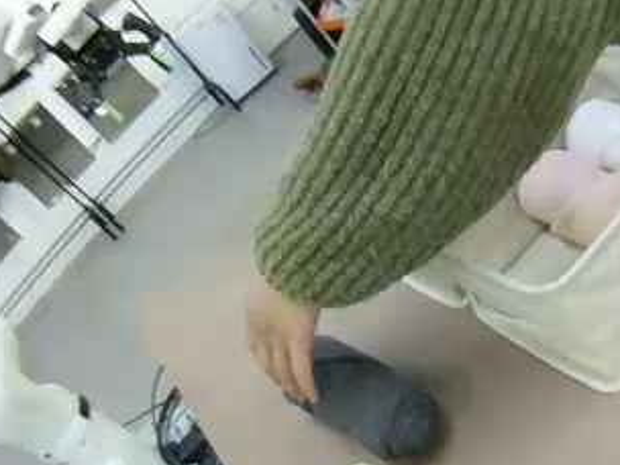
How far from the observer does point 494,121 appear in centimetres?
46.3

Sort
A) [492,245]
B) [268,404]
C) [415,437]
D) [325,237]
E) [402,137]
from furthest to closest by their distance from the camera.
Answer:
[268,404], [492,245], [415,437], [325,237], [402,137]

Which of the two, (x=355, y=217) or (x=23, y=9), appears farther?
(x=23, y=9)

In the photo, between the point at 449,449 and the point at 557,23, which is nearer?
the point at 557,23

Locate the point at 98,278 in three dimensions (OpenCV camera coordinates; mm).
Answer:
(-1193, 232, 4062)

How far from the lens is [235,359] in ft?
3.25

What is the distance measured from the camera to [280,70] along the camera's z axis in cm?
447.0

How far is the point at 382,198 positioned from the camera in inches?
19.49

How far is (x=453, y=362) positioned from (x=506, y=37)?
0.39 metres

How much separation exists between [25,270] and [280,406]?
3930 mm

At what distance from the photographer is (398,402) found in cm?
64.5

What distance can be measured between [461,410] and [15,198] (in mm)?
4094

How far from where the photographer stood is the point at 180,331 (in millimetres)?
1142

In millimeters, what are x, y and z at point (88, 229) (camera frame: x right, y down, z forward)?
(-1394, -47, 4535)

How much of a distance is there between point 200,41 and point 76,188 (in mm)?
1151

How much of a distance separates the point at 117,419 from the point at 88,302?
114.8 centimetres

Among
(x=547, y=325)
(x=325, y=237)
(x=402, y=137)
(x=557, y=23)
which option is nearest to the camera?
(x=557, y=23)

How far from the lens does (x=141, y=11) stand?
433.4cm

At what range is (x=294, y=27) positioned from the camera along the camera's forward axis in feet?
15.49

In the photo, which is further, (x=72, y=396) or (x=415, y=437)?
(x=72, y=396)

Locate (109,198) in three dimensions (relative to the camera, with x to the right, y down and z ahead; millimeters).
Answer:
(-1258, -231, 4532)

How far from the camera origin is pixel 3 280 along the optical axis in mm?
4337

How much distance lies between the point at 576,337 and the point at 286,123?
11.081ft
